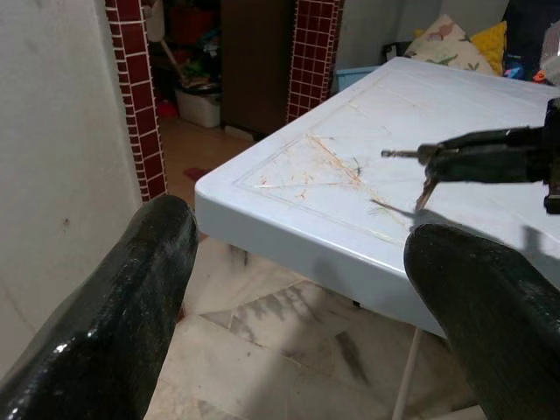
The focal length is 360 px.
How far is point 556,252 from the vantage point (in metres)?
0.27

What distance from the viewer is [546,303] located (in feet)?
0.20

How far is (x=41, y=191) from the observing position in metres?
0.59

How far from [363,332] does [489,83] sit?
0.72 m

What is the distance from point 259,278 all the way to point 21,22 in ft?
2.85

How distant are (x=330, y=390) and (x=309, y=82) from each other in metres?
1.08

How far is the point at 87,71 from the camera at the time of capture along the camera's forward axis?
23.20 inches

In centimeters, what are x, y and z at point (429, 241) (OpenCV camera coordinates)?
(3.9, 0.9, 9.2)

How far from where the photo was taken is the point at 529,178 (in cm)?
21.9

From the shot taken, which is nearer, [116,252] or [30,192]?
[116,252]

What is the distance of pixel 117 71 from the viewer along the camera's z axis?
0.62 m

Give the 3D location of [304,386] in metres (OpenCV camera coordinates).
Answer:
(0.063, 0.450, 0.880)

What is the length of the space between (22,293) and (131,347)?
0.72 m

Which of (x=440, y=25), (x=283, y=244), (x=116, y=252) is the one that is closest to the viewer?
(x=116, y=252)

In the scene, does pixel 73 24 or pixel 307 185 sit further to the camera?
pixel 73 24

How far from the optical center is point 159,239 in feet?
0.24

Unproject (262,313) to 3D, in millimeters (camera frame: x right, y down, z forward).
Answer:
(-50, 315, 1041)

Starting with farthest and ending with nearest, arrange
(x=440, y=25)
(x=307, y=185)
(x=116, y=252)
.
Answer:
(x=440, y=25) → (x=307, y=185) → (x=116, y=252)

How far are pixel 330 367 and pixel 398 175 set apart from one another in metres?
0.73

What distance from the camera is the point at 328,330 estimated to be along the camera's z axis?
101.3 centimetres

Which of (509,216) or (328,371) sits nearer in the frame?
(509,216)

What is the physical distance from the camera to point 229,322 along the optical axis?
1008 millimetres

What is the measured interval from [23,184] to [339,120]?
1.651ft
